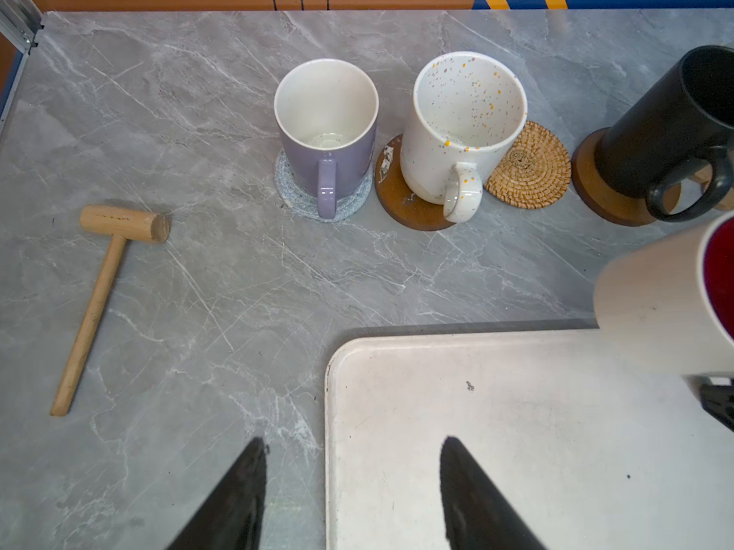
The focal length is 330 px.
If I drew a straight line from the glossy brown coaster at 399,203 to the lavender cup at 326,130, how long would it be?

108 millimeters

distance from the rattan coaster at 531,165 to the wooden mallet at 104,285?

443 millimeters

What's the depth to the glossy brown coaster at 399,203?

335 millimeters

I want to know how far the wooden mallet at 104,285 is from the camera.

293 millimeters

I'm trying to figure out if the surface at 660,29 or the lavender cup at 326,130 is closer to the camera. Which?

the lavender cup at 326,130

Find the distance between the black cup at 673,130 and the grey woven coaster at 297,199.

336 millimeters

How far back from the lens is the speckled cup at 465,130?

334 millimeters

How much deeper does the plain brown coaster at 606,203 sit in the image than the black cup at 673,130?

64 millimeters

